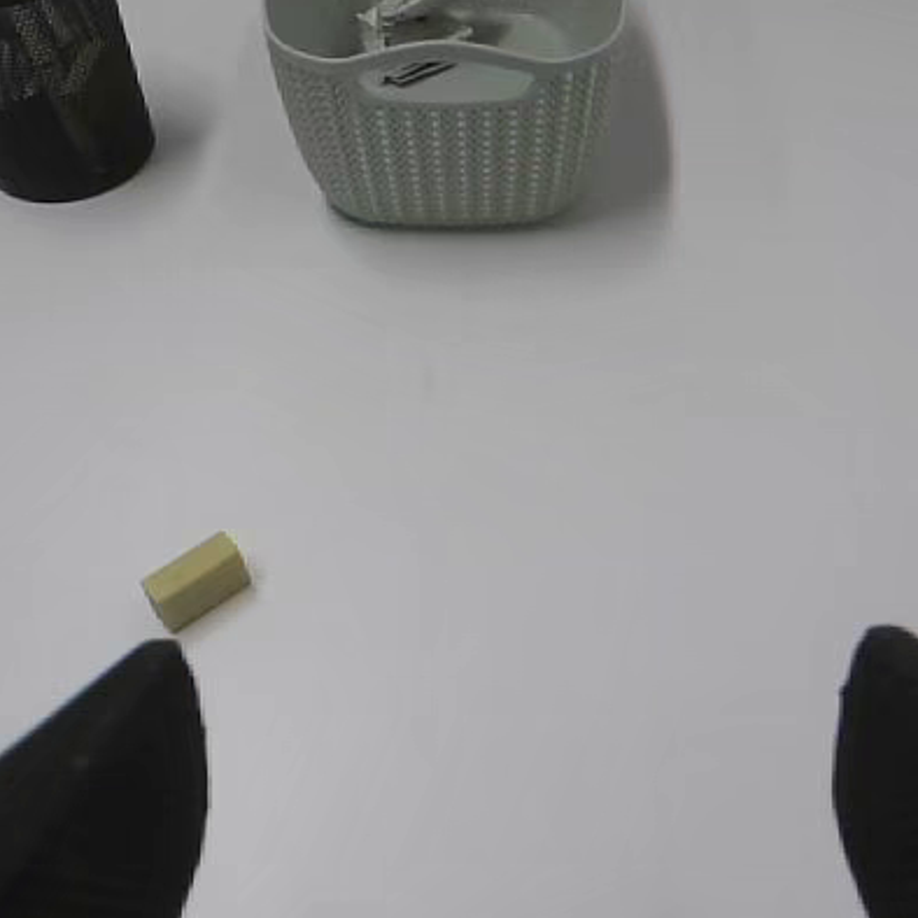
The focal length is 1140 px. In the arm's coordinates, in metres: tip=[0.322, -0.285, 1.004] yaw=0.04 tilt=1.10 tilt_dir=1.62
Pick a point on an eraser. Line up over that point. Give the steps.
Eraser: pixel (194, 578)
Where the gripper would land: below the picture
Gap right in the picture ~ -0.106 m
Gap up in the picture ~ 0.150 m
Picture right, in the arm's axes = (cos(yaw), sin(yaw)) = (cos(0.04), sin(0.04)) = (0.999, 0.040)
Picture up, in the arm's axes = (-sin(yaw), cos(yaw)) = (-0.040, 0.999)
Move = gap right * picture right + gap up * picture up = -0.106 * (0.999, 0.040) + 0.150 * (-0.040, 0.999) = (-0.112, 0.146) m
Goal = tip + move = (0.322, -0.285) + (-0.112, 0.146) = (0.210, -0.139) m
Distance to move = sqrt((-0.112)**2 + 0.146**2) = 0.184 m
Lined up already (within 0.02 m)? 0.184 >= 0.02, so no
